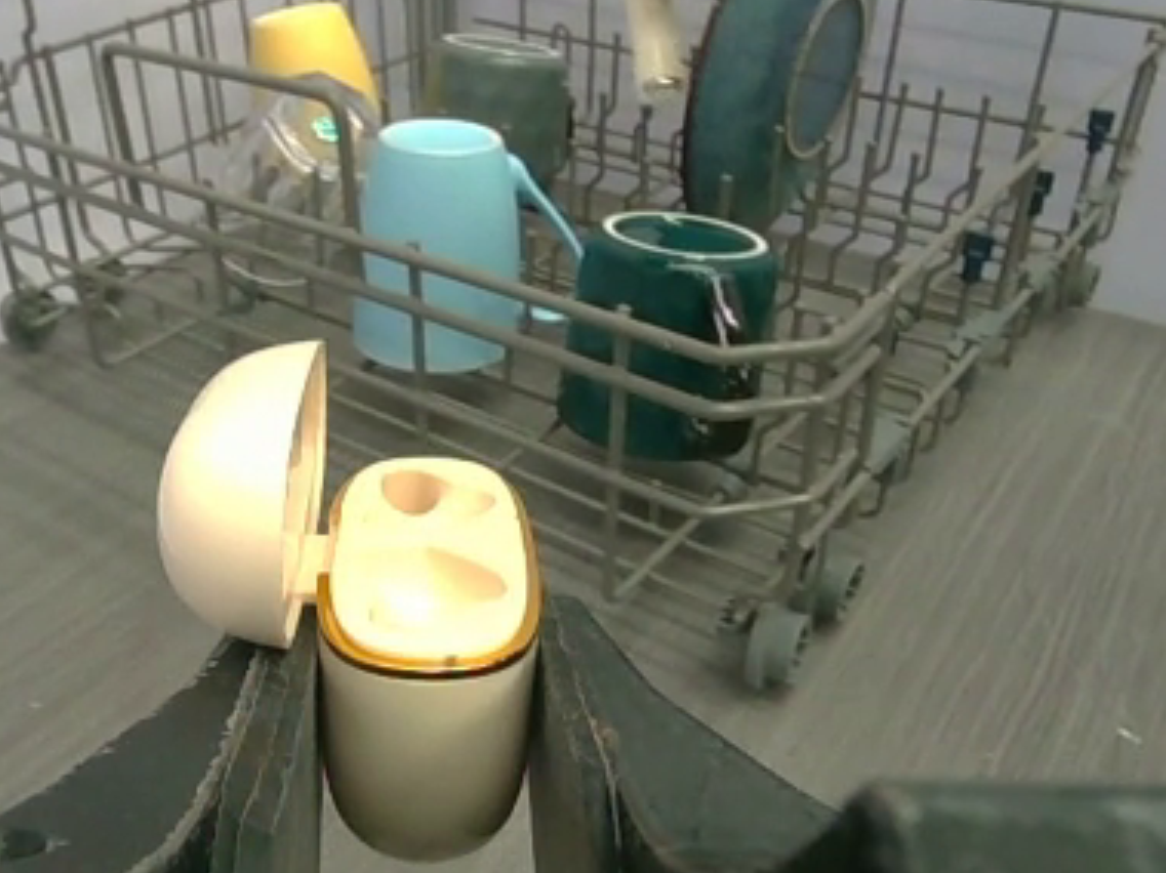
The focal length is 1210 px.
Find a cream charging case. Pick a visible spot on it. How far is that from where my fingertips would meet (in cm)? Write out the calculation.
Where the fingertips would meet: pixel (428, 616), depth ≈ 14.9 cm
Cream charging case: pixel (423, 582), depth ≈ 12.1 cm
Forward = object depth - fingertip depth = 12.1 - 14.9 = -2.8 cm
Right of the fingertips ≈ 0.0 cm
Down from the fingertips ≈ -0.7 cm
Distance = √(forward² + right² + down²) = √((-2.8)² + 0.0² + (-0.7)²) = 2.9 cm
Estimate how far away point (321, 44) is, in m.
0.730
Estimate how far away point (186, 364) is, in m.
0.680
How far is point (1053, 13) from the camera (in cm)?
68.0
